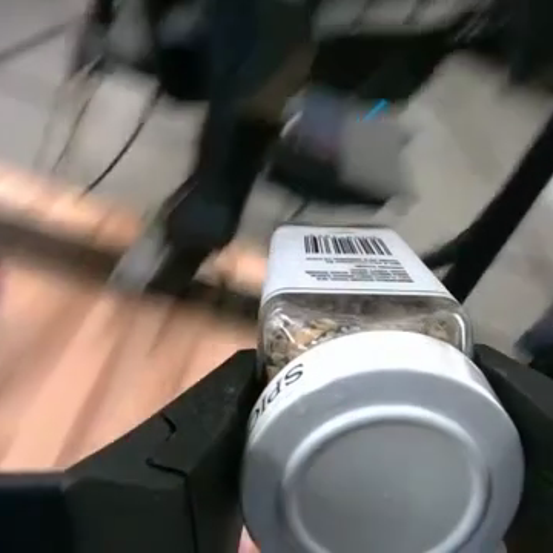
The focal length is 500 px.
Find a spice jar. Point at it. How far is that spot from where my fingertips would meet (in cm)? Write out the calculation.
Where the fingertips would meet: at (360, 368), depth ≈ 11.0 cm
Spice jar: at (383, 466), depth ≈ 7.4 cm
Forward = object depth − fingertip depth = 7.4 − 11.0 = -3.6 cm
Right of the fingertips ≈ 0.0 cm
Down from the fingertips ≈ 0.9 cm
Total distance = √(forward² + right² + down²) = √((-3.6)² + 0.0² + 0.9²) = 3.7 cm
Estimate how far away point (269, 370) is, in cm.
9.4
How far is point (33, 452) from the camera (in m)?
0.488
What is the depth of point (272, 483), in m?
0.075
